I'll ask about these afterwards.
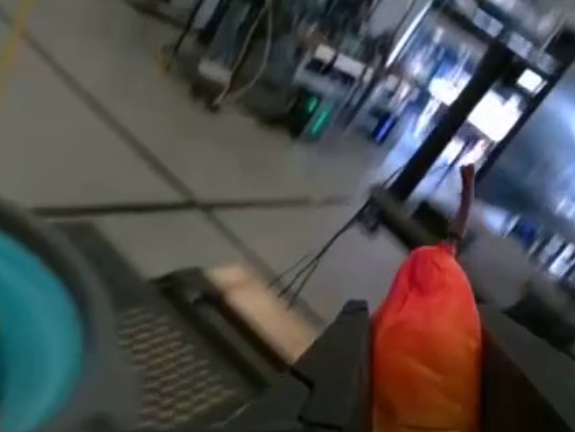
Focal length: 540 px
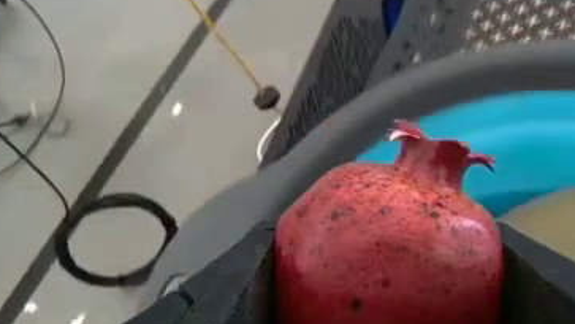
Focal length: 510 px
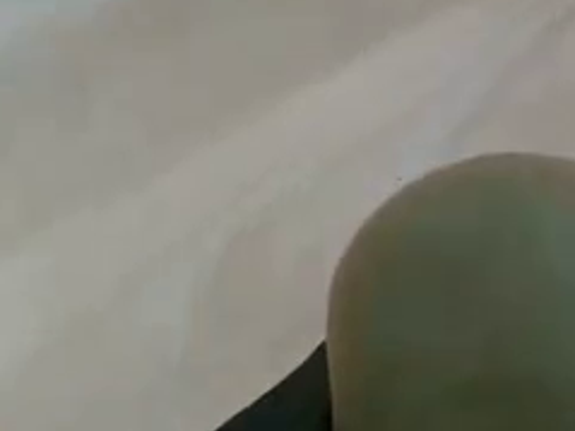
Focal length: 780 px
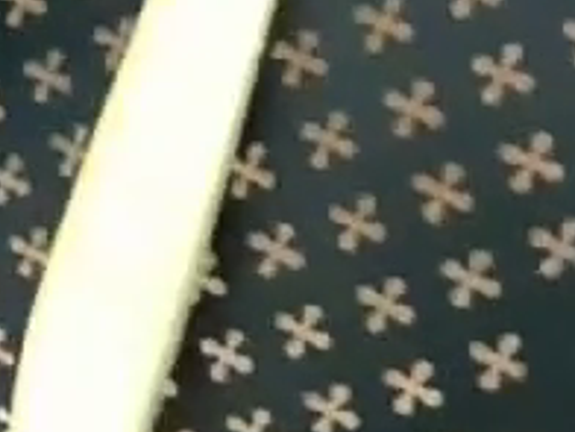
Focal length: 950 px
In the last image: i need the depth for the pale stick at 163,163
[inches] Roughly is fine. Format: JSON {"answer_in": 5}
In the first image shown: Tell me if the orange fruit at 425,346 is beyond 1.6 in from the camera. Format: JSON {"answer": true}
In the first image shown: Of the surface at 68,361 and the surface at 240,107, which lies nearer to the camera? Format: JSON {"answer": "surface at 68,361"}
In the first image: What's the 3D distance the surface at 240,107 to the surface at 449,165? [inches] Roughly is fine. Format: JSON {"answer_in": 153}
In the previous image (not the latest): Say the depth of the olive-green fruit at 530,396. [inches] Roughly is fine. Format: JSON {"answer_in": 3}
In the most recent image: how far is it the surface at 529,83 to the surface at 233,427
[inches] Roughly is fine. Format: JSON {"answer_in": 2}
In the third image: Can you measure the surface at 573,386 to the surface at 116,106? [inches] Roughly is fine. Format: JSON {"answer_in": 7}
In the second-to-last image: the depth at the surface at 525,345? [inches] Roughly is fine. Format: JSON {"answer_in": 3}
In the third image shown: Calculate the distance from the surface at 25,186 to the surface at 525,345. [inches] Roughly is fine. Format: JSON {"answer_in": 7}
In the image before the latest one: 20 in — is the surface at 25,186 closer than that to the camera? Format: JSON {"answer": true}
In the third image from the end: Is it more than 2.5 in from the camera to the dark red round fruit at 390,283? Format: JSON {"answer": true}
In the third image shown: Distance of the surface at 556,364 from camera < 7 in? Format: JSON {"answer": true}
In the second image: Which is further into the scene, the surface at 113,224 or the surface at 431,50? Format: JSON {"answer": "surface at 113,224"}
